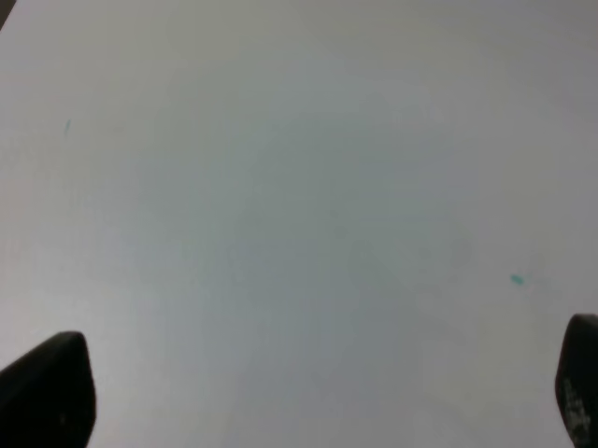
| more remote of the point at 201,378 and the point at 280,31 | the point at 280,31 |
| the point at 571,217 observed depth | 36.0 cm |
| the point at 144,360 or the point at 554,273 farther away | the point at 554,273 |
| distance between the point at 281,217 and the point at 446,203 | 10.3 cm |
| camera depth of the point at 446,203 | 35.1 cm |
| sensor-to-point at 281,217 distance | 32.9 cm |
